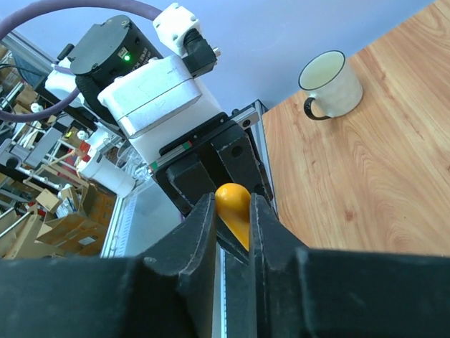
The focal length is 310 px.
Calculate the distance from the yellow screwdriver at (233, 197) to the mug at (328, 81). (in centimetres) 43.3 centimetres
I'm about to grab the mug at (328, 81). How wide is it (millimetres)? 86 millimetres
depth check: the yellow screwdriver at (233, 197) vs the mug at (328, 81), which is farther the mug
